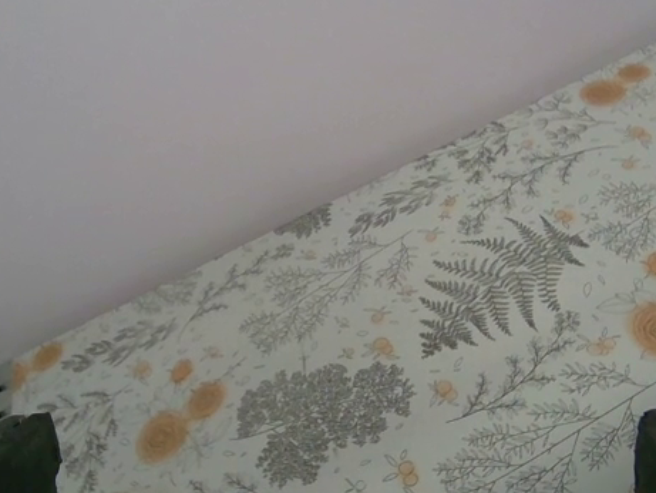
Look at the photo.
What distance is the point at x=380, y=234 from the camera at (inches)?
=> 21.2in
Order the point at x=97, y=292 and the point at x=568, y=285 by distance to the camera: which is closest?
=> the point at x=568, y=285
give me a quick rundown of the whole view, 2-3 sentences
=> A pale surface printed with grey ferns, leafy sprigs and orange flowers runs diagonally across the lower part of the view, with a plain pale, slightly pinkish area above it. Dark gripper tips show at the lower left and right edges. Nothing is sitting on the patterned surface.
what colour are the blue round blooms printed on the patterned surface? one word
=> Orange
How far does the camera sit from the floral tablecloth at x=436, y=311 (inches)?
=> 18.5in
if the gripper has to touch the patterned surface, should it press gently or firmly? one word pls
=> Gently
